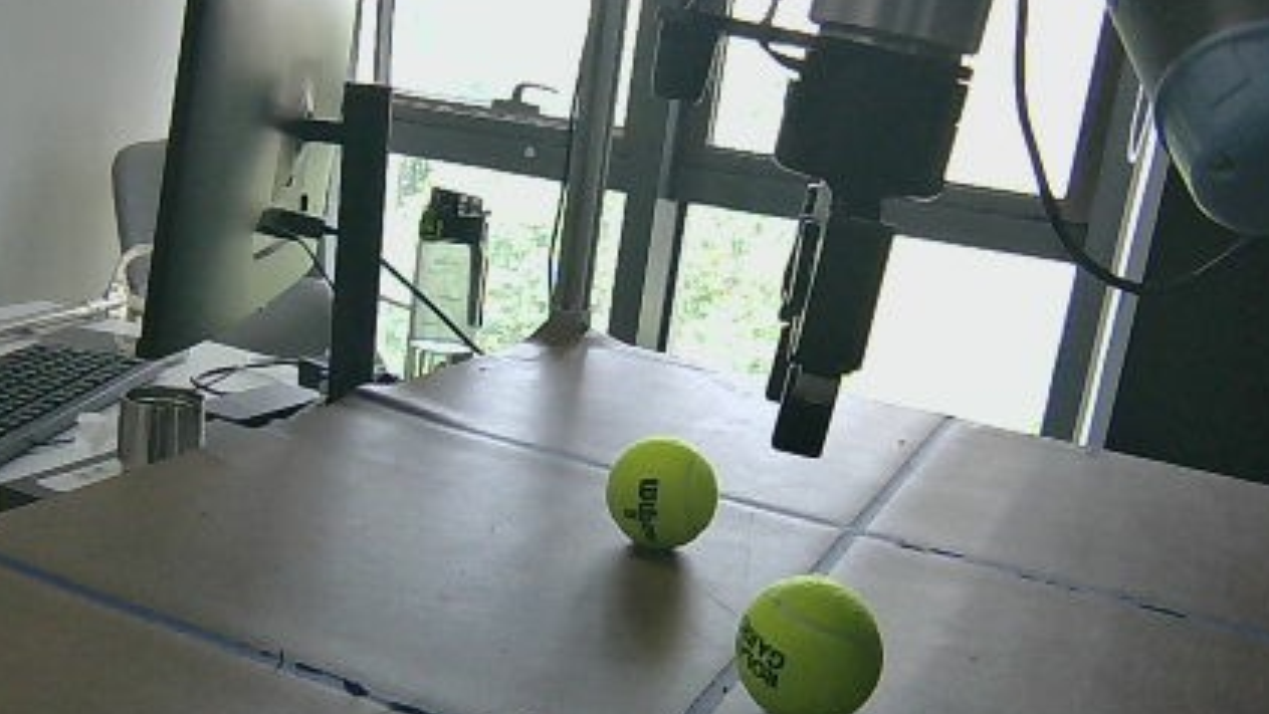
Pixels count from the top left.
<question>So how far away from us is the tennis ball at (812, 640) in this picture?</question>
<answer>Approximately 62.3 cm</answer>
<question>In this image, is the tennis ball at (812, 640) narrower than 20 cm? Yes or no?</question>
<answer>Yes</answer>
